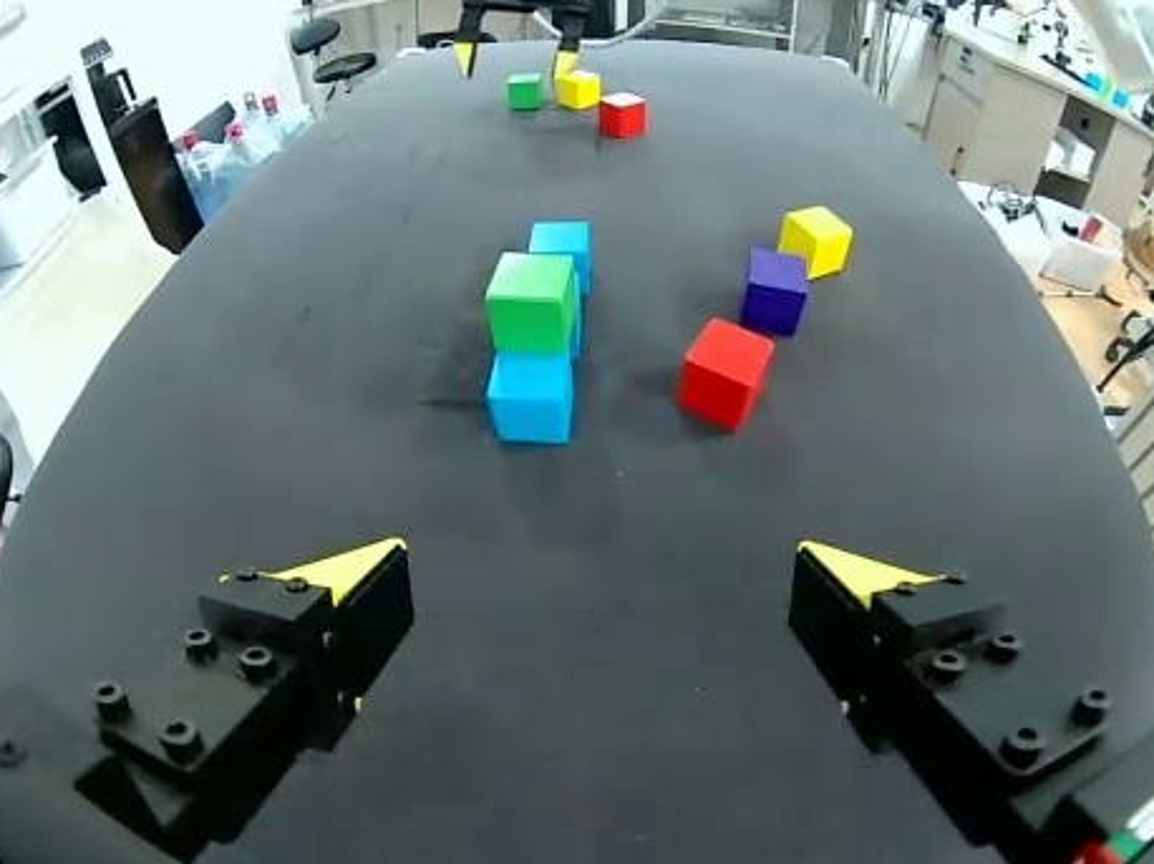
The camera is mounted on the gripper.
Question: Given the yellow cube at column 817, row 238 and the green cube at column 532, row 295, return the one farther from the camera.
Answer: The yellow cube

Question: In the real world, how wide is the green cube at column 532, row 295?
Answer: ~34 millimeters

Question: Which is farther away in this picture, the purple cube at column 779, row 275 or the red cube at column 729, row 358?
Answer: The purple cube

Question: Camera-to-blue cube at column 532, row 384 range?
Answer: ~205 millimeters

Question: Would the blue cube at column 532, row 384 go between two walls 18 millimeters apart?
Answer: No

